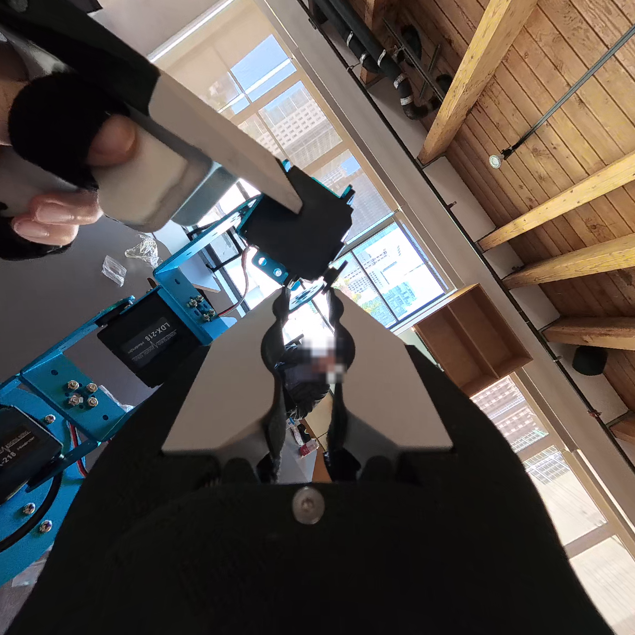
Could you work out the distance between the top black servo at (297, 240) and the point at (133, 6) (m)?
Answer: 6.06
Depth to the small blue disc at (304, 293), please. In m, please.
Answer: 0.16
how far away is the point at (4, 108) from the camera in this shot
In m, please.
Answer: 0.09
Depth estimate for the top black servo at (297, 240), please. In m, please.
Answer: 0.13
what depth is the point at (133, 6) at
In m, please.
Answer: 3.66
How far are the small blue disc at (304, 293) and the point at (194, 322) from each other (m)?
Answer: 0.06
